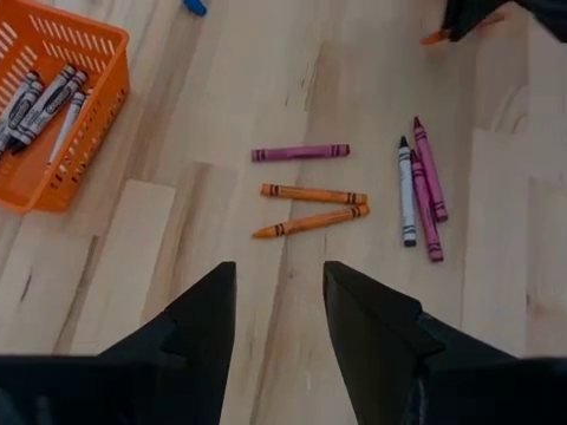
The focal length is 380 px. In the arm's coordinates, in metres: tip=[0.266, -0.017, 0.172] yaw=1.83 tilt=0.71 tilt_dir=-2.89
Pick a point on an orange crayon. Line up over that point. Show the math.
Orange crayon: pixel (308, 223)
Going straight down, the gripper lands at: (265, 328)
Gap right in the picture ≈ 0.033 m
Gap up in the picture ≈ 0.077 m
Picture right, in the arm's axes = (cos(yaw), sin(yaw)) = (cos(1.83), sin(1.83)) = (-0.256, 0.967)
Picture up, in the arm's axes = (-sin(yaw), cos(yaw)) = (-0.967, -0.256)
Move = gap right * picture right + gap up * picture up = 0.033 * (-0.256, 0.967) + 0.077 * (-0.967, -0.256) = (-0.083, 0.012) m
Goal = tip + move = (0.266, -0.017) + (-0.083, 0.012) = (0.183, -0.005) m
Length of the move = sqrt((-0.083)^2 + 0.012^2) = 0.084 m
Already lined up (within 0.02 m)? 0.084 >= 0.02, so no
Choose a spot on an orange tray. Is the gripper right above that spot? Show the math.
Orange tray: pixel (30, 36)
Going straight down, the gripper lands at: (265, 328)
Gap right in the picture ≈ -0.194 m
Gap up in the picture ≈ 0.231 m
Picture right, in the arm's axes = (cos(yaw), sin(yaw)) = (cos(1.83), sin(1.83)) = (-0.256, 0.967)
Picture up, in the arm's axes = (-sin(yaw), cos(yaw)) = (-0.967, -0.256)
Move = gap right * picture right + gap up * picture up = -0.194 * (-0.256, 0.967) + 0.231 * (-0.967, -0.256) = (-0.174, -0.247) m
Goal = tip + move = (0.266, -0.017) + (-0.174, -0.247) = (0.092, -0.264) m
Length of the move = sqrt((-0.174)^2 + (-0.247)^2) = 0.302 m
Lined up (within 0.02 m)? 0.302 >= 0.02, so no
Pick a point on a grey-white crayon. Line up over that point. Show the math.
Grey-white crayon: pixel (405, 164)
Going straight down, the gripper lands at: (265, 328)
Gap right in the picture ≈ 0.113 m
Gap up in the picture ≈ 0.125 m
Picture right, in the arm's axes = (cos(yaw), sin(yaw)) = (cos(1.83), sin(1.83)) = (-0.256, 0.967)
Picture up, in the arm's axes = (-sin(yaw), cos(yaw)) = (-0.967, -0.256)
Move = gap right * picture right + gap up * picture up = 0.113 * (-0.256, 0.967) + 0.125 * (-0.967, -0.256) = (-0.150, 0.077) m
Goal = tip + move = (0.266, -0.017) + (-0.150, 0.077) = (0.116, 0.060) m
Length of the move = sqrt((-0.150)^2 + 0.077^2) = 0.169 m
Already lined up (within 0.02 m)? 0.169 >= 0.02, so no
